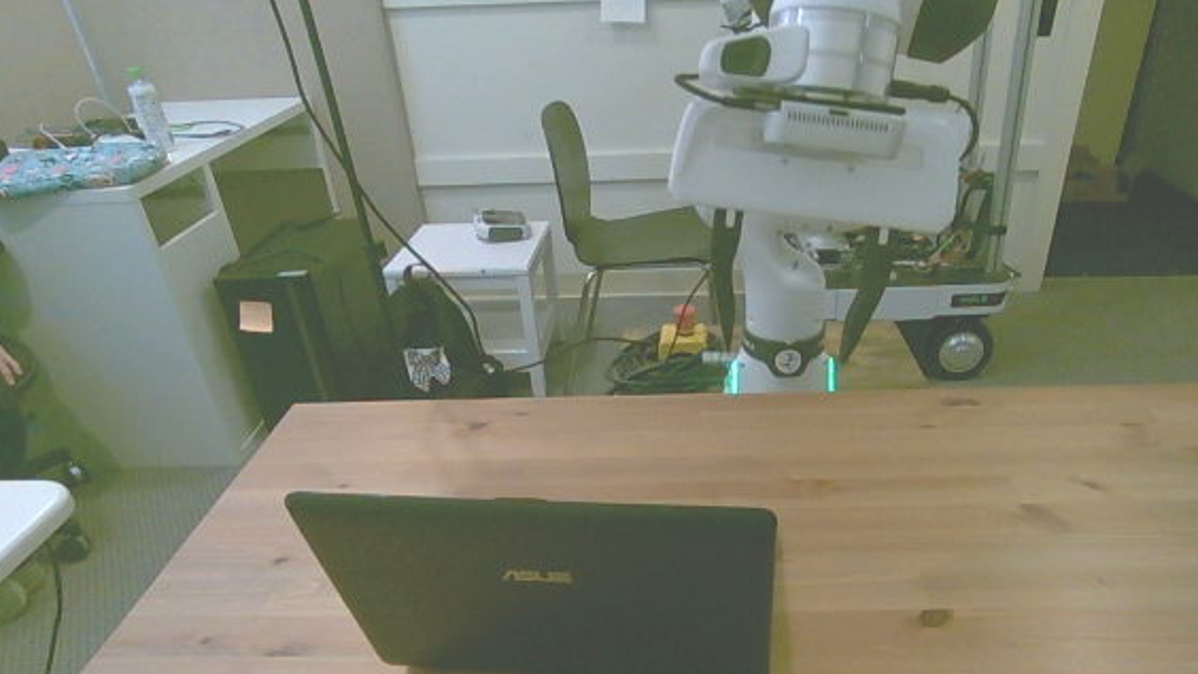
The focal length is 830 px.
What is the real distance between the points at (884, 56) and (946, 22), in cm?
10.7
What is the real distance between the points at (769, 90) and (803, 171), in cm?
5.8
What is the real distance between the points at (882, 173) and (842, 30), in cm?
9.5
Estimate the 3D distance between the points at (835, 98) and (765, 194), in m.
0.074
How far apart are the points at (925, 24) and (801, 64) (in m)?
0.141
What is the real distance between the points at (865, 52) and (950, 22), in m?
0.123
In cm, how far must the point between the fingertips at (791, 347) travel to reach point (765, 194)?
11.4
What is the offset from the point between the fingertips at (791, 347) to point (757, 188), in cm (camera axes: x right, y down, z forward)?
-3.1, -10.3, -5.0
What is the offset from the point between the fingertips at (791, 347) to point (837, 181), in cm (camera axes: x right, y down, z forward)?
2.4, -10.7, -5.3
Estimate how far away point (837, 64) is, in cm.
52.8
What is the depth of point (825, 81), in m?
0.532
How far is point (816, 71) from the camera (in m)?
0.531
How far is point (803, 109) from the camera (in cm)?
55.4
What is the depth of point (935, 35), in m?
0.611
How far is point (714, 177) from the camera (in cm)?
57.4
